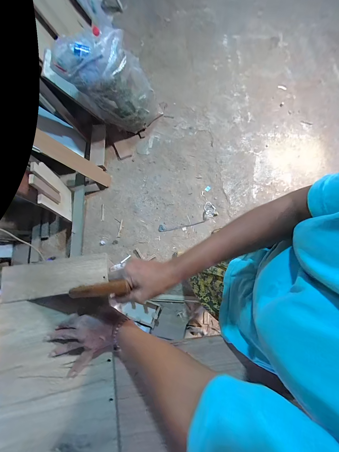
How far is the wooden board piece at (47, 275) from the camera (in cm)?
39.6
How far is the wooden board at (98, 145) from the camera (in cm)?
128.9
